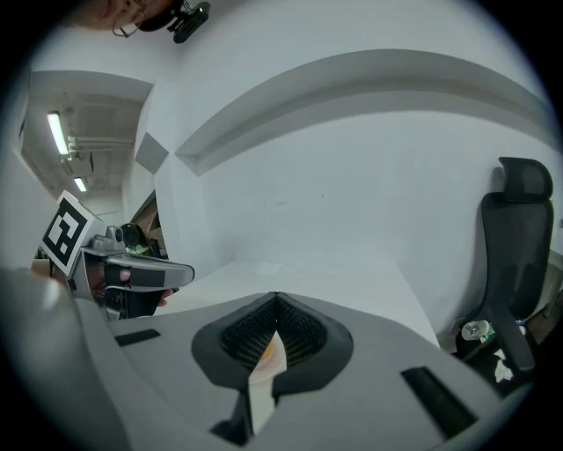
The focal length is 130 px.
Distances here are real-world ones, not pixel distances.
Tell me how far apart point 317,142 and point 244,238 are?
0.568 metres

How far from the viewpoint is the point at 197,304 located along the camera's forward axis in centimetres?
37.2

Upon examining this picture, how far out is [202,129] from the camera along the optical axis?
0.514 meters

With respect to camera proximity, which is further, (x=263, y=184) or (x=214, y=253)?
(x=214, y=253)

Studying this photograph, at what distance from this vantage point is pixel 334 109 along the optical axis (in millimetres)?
387

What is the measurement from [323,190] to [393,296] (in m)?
0.412

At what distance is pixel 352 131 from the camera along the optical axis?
1.257 ft

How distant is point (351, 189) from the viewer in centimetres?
43.2

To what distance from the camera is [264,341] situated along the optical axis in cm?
8.4

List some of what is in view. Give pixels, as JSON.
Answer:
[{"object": "black office chair", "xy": [514, 238]}]

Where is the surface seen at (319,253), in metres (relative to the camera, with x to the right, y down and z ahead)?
(0.161, 0.112, 0.531)

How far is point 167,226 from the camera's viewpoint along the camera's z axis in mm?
771

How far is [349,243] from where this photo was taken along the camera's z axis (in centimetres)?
47.0

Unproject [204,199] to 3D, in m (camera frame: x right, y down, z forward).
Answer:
(-0.500, -0.175, 0.798)

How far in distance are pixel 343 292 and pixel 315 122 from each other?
0.606 m

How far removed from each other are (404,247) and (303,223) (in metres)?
0.403

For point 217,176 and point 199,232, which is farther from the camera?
point 199,232

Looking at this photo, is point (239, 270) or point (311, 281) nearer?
point (311, 281)
